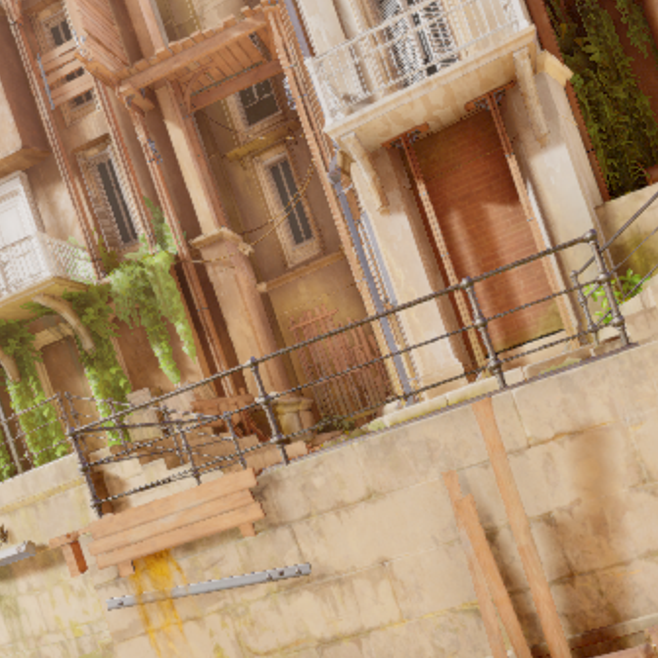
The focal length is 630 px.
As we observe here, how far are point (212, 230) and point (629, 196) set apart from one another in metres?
9.89

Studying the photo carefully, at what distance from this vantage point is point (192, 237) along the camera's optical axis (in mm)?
16763

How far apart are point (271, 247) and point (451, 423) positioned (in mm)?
13497

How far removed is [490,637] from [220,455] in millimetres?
6327

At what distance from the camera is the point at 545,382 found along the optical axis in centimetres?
485

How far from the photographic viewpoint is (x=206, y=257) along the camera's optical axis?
16198 mm

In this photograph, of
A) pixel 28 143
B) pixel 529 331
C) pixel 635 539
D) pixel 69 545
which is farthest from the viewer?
pixel 28 143

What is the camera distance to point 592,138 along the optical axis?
1130 centimetres

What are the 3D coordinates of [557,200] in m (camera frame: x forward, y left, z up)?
(10.10, -3.66, 1.98)

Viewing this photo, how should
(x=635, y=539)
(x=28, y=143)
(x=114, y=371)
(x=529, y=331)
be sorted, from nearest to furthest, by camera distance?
(x=635, y=539), (x=529, y=331), (x=114, y=371), (x=28, y=143)

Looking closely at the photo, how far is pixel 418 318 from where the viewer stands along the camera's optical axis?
35.3ft

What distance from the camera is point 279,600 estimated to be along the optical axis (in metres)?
5.28

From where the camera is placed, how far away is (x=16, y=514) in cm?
1062

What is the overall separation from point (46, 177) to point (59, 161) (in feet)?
2.44

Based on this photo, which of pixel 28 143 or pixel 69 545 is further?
pixel 28 143

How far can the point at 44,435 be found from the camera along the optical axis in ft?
55.7

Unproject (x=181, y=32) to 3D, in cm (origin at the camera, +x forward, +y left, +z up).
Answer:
(1924, 396, 799)

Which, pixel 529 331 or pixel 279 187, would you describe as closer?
pixel 529 331

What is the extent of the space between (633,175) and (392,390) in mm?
7567

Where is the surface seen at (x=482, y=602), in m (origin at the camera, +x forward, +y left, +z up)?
(4.68, -1.24, -2.20)

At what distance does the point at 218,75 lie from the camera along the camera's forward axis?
1755cm

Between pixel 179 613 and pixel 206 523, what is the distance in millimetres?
912

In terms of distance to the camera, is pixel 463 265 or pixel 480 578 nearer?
pixel 480 578
